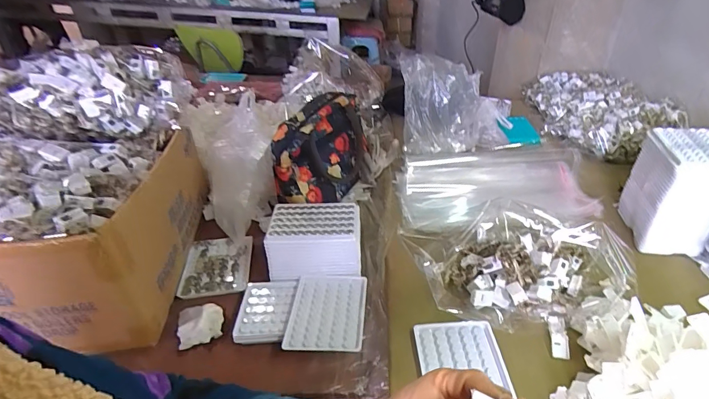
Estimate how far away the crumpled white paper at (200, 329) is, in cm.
52.5
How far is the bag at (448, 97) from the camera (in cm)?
87.8
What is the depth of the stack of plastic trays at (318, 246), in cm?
61.4
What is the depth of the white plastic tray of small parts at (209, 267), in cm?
62.9
